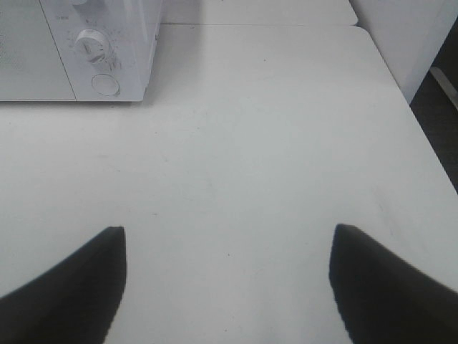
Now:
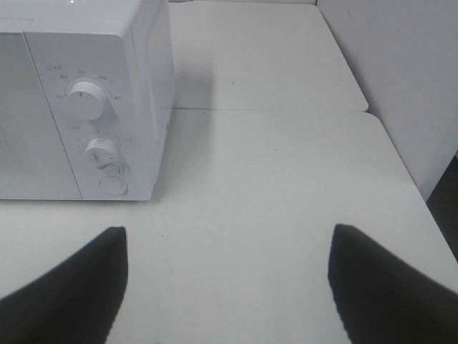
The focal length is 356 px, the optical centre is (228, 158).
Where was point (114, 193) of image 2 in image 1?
[107, 94]
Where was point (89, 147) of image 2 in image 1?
[78, 37]
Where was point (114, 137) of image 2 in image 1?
[103, 28]
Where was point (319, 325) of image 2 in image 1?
[302, 200]
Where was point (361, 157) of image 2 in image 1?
[349, 65]
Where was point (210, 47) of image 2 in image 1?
out of view
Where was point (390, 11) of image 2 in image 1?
out of view
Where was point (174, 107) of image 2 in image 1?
[162, 22]
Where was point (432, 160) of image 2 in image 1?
[416, 60]
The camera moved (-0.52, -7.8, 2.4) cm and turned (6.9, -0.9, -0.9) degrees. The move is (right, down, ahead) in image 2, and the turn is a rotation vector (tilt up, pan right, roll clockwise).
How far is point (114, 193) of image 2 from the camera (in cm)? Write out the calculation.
In image 1: (107, 94)
Lens distortion: small
Corrected for the turn = (107, 94) rotated by (-6.9, 0.9, 0.9) degrees = (116, 136)
Shift in y = 136 - 193 = -57 px
Pixels from centre = 136 - 158 = -22 px
Depth = (focal length * move down - pixels from centre * move ahead) / shift = (356 * (-7.8) - (-22) * 2.4) / (-57) = (-2776.8 - (-52.8)) / (-57) = -2724 / (-57) = 47.8 cm
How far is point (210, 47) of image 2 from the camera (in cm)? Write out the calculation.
In image 1: out of view, so can't triangulate
Depth: about 88.6 cm
